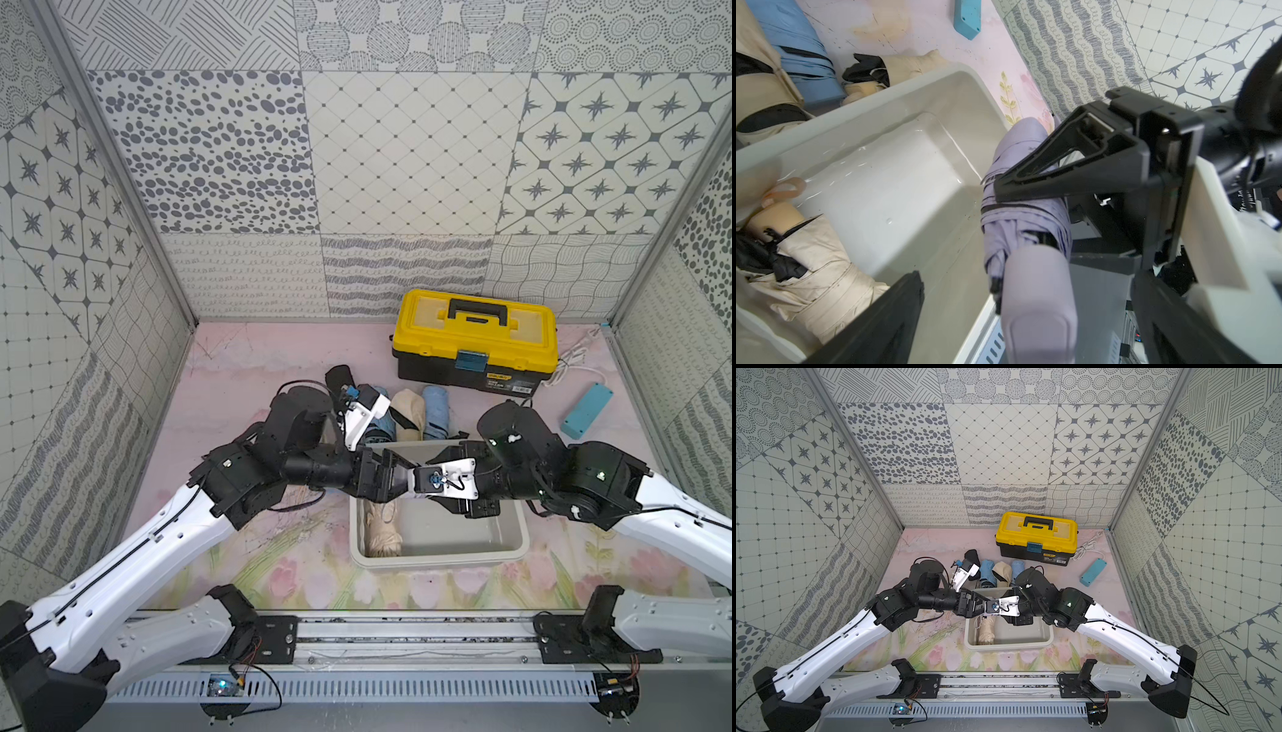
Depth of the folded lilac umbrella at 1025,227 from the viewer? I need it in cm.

11.2 centimeters

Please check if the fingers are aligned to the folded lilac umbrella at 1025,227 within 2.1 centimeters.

yes

